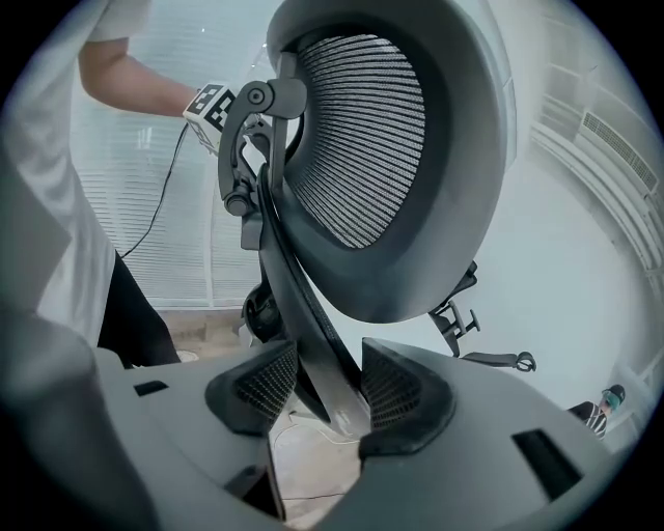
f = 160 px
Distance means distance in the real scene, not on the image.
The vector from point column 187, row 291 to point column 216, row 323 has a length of 279 mm.
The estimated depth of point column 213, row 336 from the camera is 804 mm.
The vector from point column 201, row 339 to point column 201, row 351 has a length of 74 mm.
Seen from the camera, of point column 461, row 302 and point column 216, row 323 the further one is point column 461, row 302.
